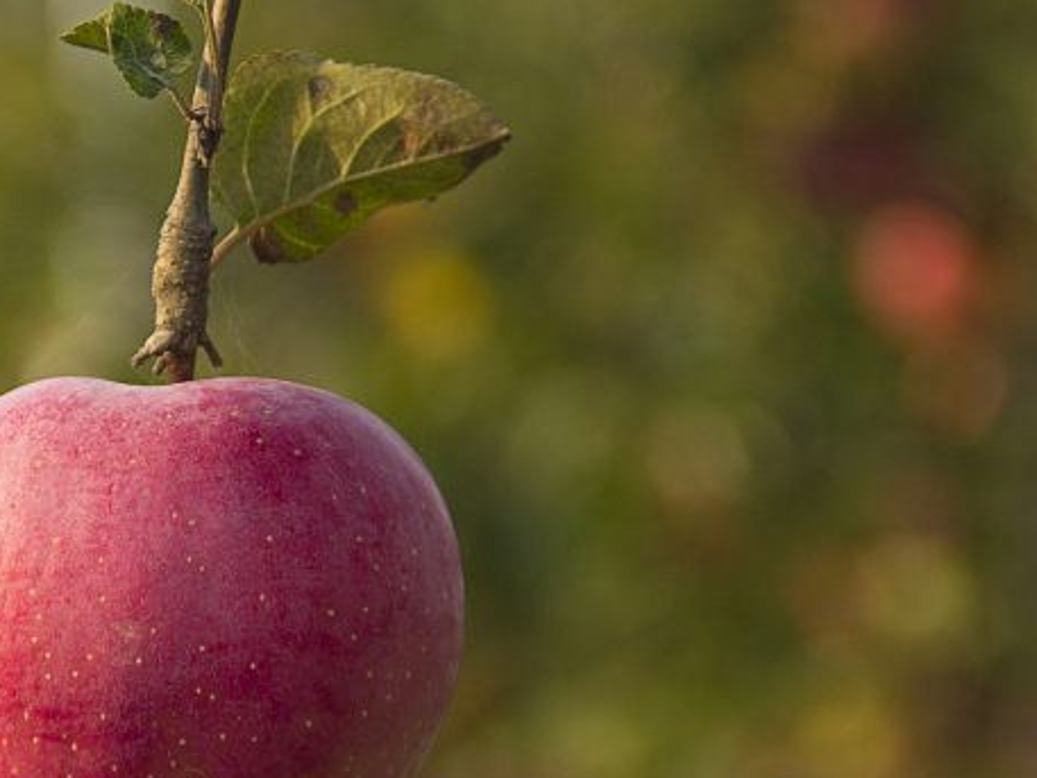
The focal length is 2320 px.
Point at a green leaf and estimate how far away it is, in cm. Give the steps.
Position in the image: (336, 148)
Edge pixels: (212, 180), (493, 114)
Size in pixels = sqrt((493 - 212)**2 + (180 - 114)**2) = 289 px
Actual size ~ 3.9 cm
Depth = focal length * actual size / size in pixels = 2320 * 3.9 / 289 = 31.3 cm
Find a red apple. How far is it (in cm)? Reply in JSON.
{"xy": [175, 643], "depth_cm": 31.5}
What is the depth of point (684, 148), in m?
1.00
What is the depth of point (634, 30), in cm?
99.1
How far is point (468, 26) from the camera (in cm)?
104.7
